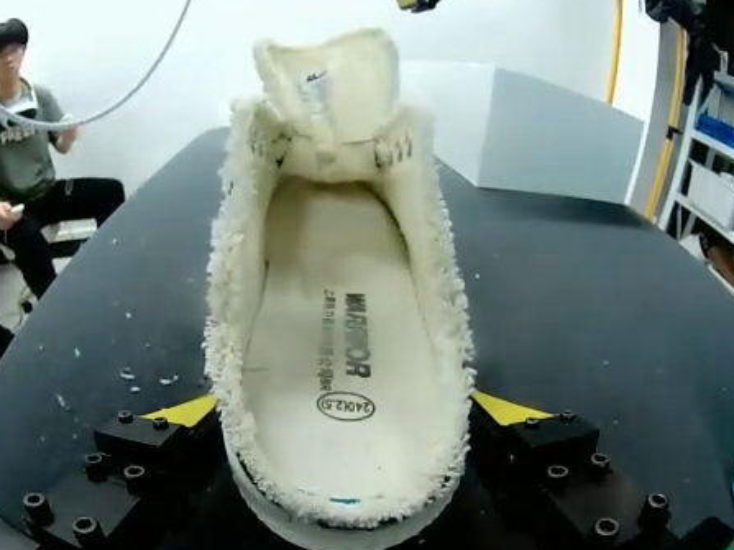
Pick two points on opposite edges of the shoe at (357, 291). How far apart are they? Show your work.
Physical size ≈ 7.1 cm
Endpoints: (211, 311), (460, 278)
Size in pixels = sqrt((460 - 211)^2 + (311 - 278)^2) = 251 px
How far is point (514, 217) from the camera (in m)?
0.306
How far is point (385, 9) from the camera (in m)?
1.138
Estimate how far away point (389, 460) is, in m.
0.080
